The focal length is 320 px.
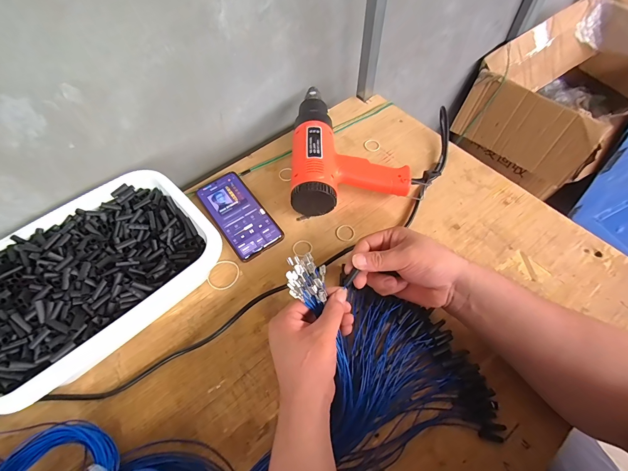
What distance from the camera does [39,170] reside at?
1.470 ft

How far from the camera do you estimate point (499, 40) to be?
1.178 metres

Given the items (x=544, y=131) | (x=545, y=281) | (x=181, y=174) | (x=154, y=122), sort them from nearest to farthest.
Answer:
1. (x=545, y=281)
2. (x=154, y=122)
3. (x=181, y=174)
4. (x=544, y=131)

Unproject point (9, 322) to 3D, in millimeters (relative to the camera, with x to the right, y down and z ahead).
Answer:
(-333, 95, 349)

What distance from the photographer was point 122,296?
1.226ft

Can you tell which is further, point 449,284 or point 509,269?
point 509,269

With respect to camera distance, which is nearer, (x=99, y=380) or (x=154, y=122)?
(x=99, y=380)

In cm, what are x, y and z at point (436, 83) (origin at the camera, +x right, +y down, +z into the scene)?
(39.4, -49.2, 103.1)

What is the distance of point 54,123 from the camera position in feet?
1.395

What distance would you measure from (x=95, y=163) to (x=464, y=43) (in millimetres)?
1119

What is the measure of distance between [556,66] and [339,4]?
120.9cm

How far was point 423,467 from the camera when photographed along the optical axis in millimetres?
345

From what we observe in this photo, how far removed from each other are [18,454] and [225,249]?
1.027 ft

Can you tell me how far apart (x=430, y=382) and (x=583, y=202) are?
1279mm

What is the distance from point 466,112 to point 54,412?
4.520ft

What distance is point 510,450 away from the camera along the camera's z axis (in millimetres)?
351

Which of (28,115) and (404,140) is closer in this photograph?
(28,115)

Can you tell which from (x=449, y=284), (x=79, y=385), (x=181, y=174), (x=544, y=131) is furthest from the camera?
(x=544, y=131)

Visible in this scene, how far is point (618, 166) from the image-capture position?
44.27 inches

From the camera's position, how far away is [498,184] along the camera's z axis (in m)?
0.551

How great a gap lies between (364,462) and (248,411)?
5.54 inches

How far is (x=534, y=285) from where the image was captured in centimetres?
45.0

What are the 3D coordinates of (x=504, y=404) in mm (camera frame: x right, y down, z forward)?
(223, 197, 373)
